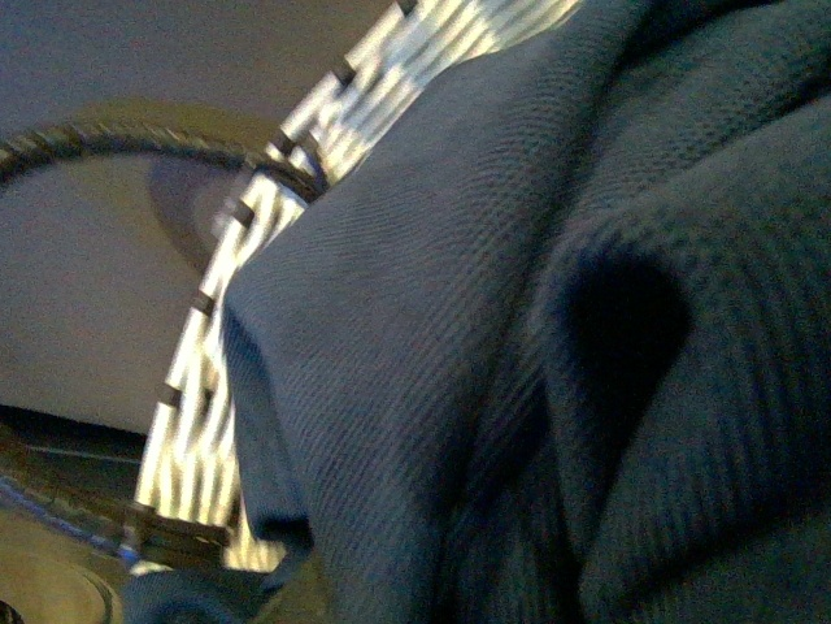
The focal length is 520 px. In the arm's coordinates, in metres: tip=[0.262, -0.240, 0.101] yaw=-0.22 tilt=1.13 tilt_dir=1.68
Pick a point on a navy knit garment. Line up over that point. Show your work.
Navy knit garment: pixel (529, 360)
Where the gripper would land: (456, 434)
Gap right in the image ~ 0.027 m
Gap up in the image ~ -0.002 m
Image right, in the arm's axes = (cos(yaw), sin(yaw)) = (cos(-0.22), sin(-0.22)) = (0.976, -0.218)
Image up, in the arm's axes = (-sin(yaw), cos(yaw)) = (0.218, 0.976)
Move = gap right * image right + gap up * image up = 0.027 * (0.976, -0.218) + (-0.002) * (0.218, 0.976) = (0.026, -0.008) m
Target = tip + move = (0.262, -0.240) + (0.026, -0.008) = (0.288, -0.248) m
Distance to move = sqrt(0.026**2 + (-0.008)**2) = 0.027 m
Lined up to begin with (within 0.02 m)? 0.027 >= 0.02, so no
